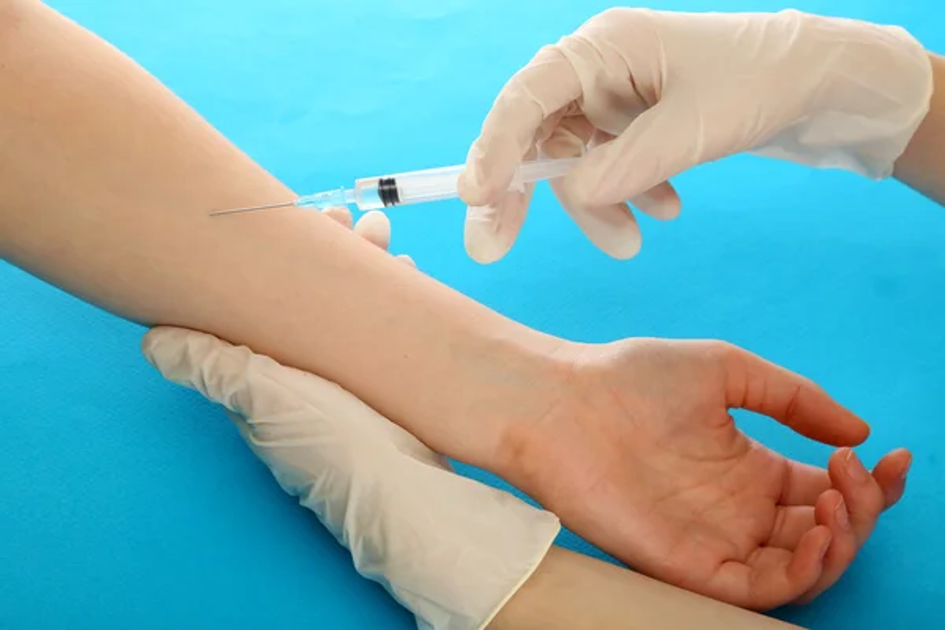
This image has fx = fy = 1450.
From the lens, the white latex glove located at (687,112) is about 56.2cm away.
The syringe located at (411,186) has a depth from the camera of 55.8cm.
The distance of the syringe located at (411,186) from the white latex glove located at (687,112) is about 11.1cm.
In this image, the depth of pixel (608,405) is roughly 58.4cm.
